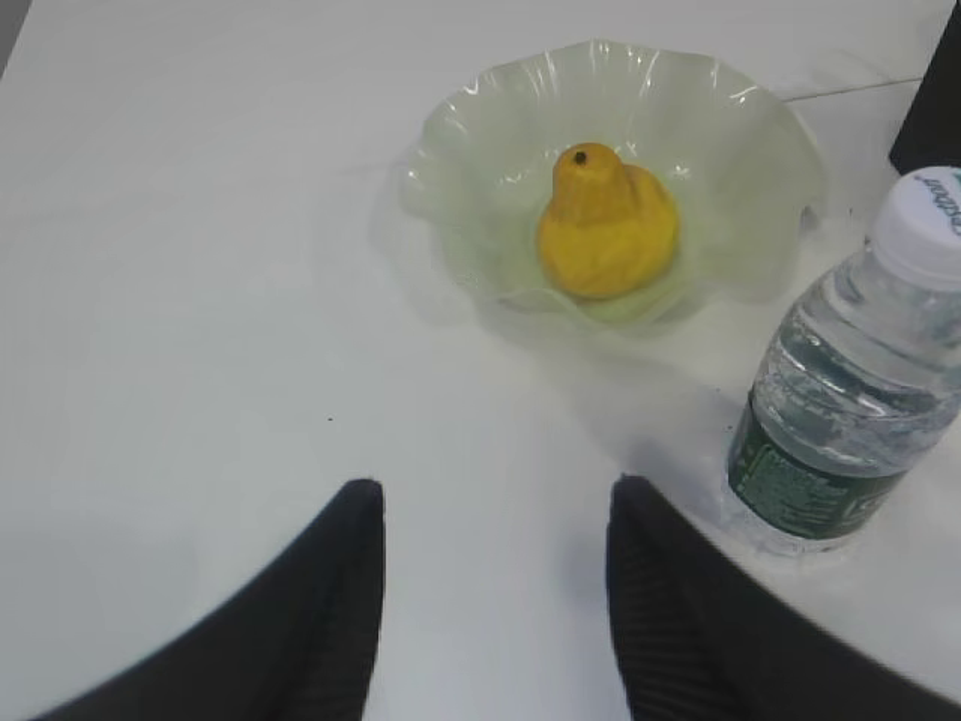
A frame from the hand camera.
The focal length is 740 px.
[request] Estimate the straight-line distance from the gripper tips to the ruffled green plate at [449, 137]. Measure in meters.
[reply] The Euclidean distance from the gripper fingertips to the ruffled green plate is 0.348 metres.
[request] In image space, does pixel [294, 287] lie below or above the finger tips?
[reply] Pixel [294, 287] appears above the finger tips in the frame.
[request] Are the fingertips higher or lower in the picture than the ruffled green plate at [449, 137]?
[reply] In the picture, the fingertips appear lower than the ruffled green plate at [449, 137].
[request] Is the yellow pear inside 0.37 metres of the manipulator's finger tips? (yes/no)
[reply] Yes
